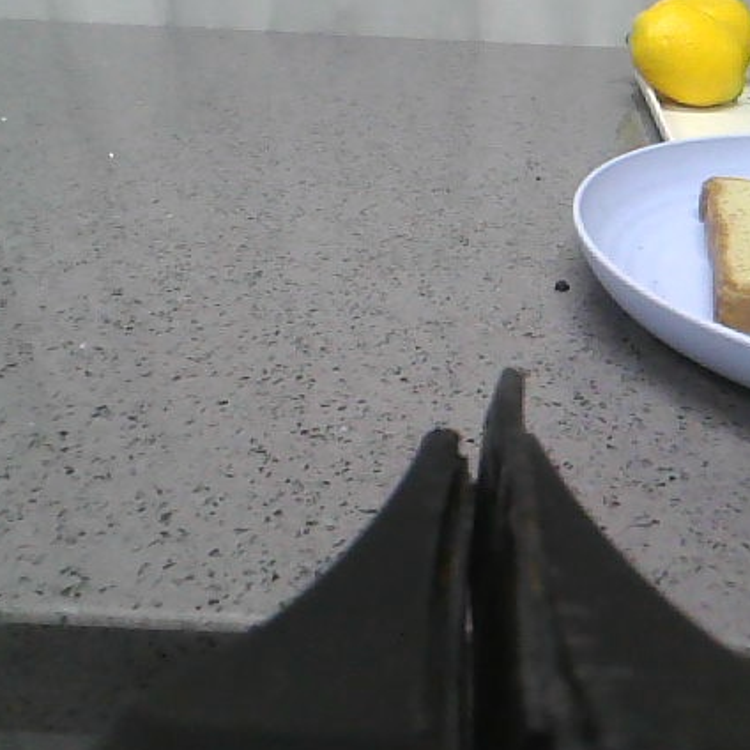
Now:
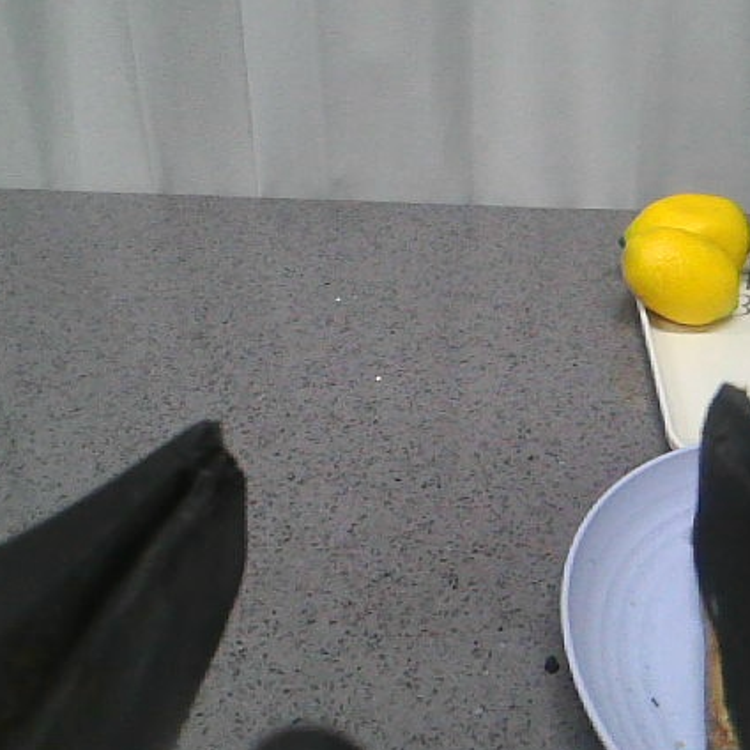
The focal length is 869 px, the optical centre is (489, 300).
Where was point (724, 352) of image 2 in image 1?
[728, 121]
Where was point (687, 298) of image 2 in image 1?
[693, 67]
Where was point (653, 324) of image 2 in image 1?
[659, 101]
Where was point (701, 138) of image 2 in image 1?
out of view
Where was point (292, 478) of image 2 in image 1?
[303, 183]
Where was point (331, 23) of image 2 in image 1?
out of view
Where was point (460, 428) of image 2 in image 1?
[469, 161]
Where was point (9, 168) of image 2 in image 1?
[16, 0]
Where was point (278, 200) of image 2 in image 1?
[283, 34]
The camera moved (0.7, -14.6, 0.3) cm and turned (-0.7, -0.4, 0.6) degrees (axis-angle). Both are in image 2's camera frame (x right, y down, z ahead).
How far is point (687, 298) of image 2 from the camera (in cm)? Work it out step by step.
Same point in image 1: (693, 67)
Lens distortion: small
Without the rotation = (693, 67) rotated by (0.7, 0.4, -0.6) degrees = (698, 53)
Parallax in y = 53 - 298 = -245 px
Pixels from centre = 53 - 300 = -247 px
Depth = (focal length * move down - pixels from centre * move ahead) / parallax = (869 * (-14.6) - (-247) * 0.3) / (-245) = (-12687.4 - (-74.1)) / (-245) = -12613.3 / (-245) = 51.5 cm
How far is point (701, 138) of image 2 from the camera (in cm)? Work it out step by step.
Same point in image 1: out of view, so can't triangulate
Depth by eye: about 70.1 cm
